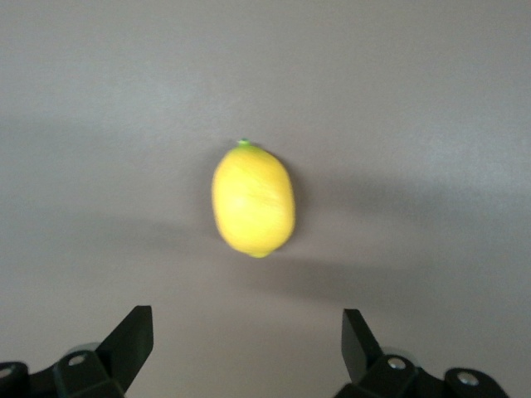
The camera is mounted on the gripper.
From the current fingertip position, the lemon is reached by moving 0 mm right, 56 mm up and 67 mm forward.
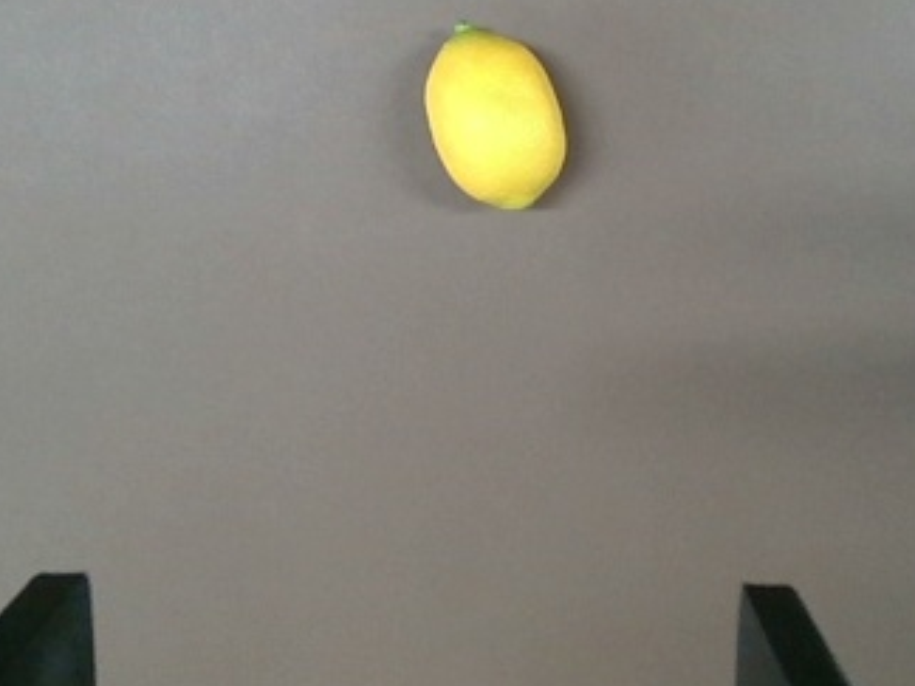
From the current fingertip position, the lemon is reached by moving 13 mm right, 86 mm up and 346 mm forward.
